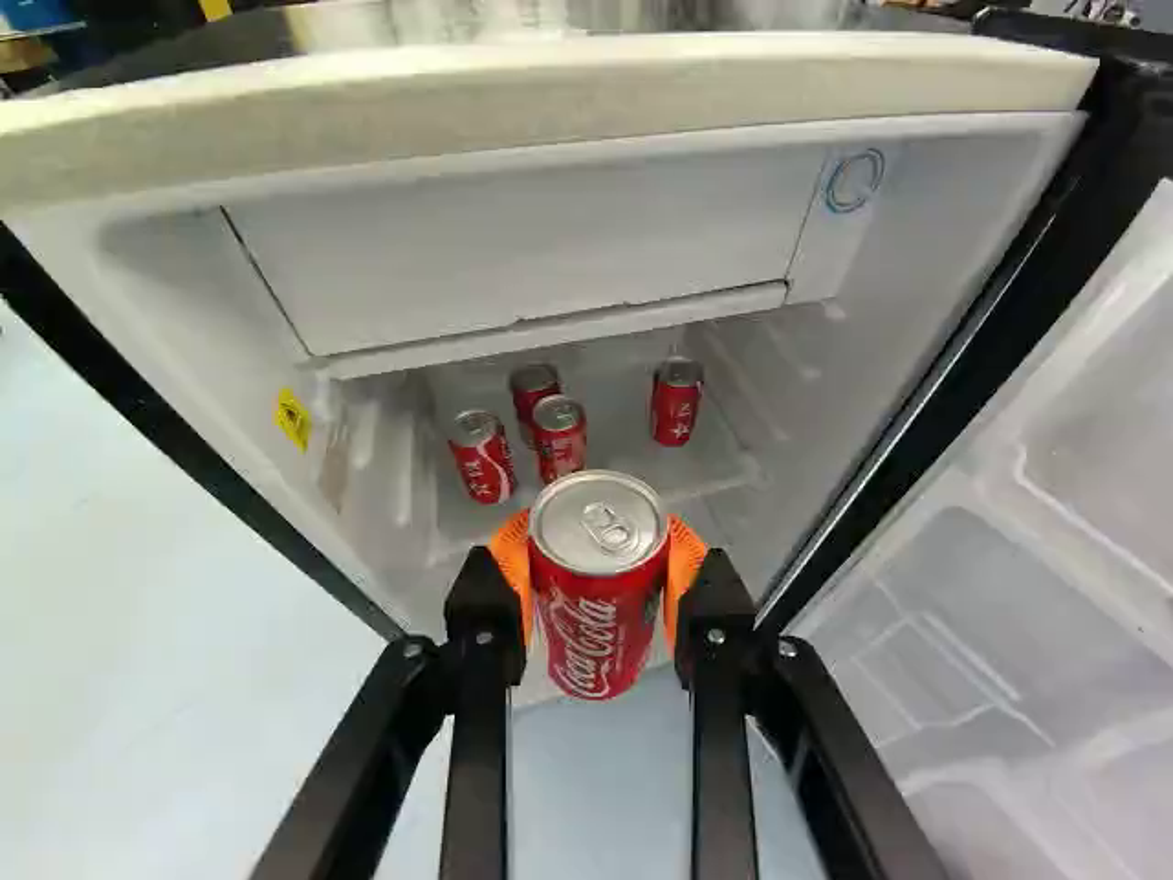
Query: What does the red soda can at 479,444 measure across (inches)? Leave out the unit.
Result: 2.1
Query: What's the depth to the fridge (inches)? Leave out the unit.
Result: 8.7
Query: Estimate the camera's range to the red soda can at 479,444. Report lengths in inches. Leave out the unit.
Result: 17.0
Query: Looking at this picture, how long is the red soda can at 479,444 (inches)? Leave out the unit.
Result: 4.2
